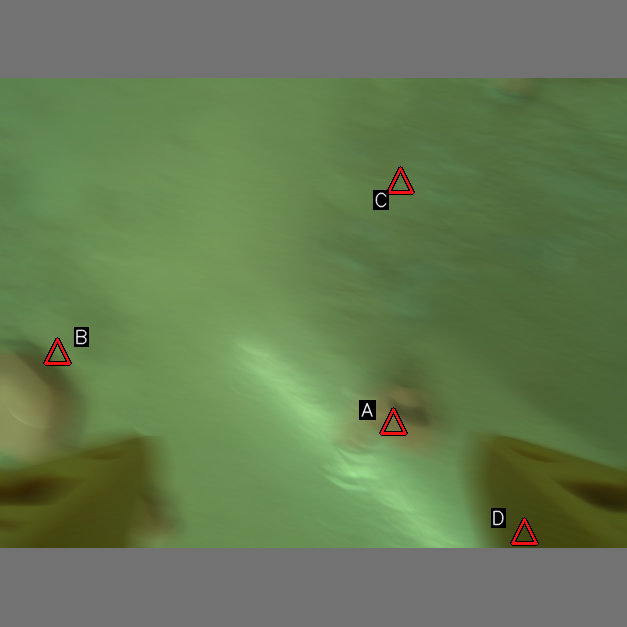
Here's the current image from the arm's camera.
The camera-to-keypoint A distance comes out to 5 inches.
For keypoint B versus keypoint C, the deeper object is keypoint B.
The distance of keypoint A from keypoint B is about 7 inches.
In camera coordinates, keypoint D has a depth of 3 inches.
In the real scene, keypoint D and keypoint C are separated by 4 inches, point to point.
